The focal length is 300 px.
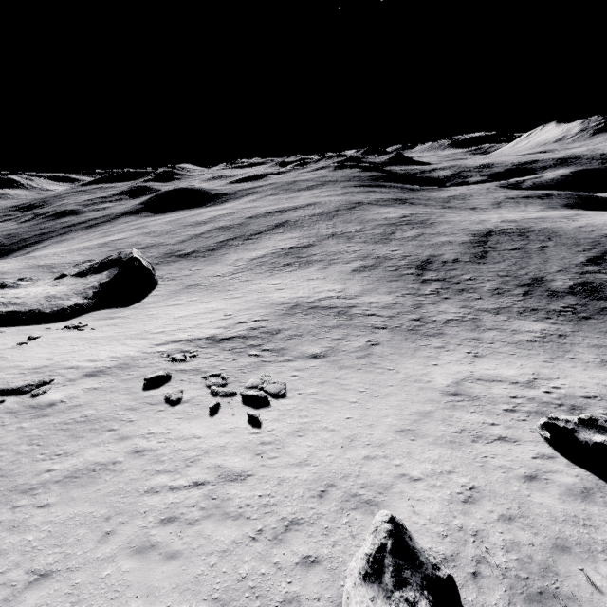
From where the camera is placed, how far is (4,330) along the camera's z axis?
27.1m

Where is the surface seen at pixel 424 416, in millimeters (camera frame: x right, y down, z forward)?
(5394, 5056, 13539)

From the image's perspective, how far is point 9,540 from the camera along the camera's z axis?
7.79 metres

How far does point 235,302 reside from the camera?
31.3m

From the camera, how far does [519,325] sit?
25.0m

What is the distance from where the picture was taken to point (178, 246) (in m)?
68.9

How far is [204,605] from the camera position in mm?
6461

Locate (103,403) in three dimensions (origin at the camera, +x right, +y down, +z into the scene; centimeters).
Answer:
(-922, 462, 1402)

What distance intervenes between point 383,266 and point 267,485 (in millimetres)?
34179

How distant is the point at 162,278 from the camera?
1984 inches

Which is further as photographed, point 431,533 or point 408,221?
point 408,221

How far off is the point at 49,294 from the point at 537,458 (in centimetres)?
4558

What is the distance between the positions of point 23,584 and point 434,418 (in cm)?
1386

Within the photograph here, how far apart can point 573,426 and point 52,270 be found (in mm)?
73972

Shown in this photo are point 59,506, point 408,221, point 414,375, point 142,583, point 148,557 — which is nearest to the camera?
point 142,583

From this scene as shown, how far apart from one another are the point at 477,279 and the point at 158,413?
34231 mm

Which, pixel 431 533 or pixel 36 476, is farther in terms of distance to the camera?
pixel 36 476

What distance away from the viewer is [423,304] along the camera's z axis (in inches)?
1126

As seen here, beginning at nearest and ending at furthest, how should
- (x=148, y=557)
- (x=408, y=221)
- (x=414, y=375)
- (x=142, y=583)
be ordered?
(x=142, y=583)
(x=148, y=557)
(x=414, y=375)
(x=408, y=221)

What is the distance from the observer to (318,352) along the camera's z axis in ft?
65.7

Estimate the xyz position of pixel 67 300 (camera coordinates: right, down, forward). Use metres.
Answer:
(-26.33, -0.37, 33.91)

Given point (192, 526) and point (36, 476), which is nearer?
point (192, 526)

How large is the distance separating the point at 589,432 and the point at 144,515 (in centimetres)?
1565
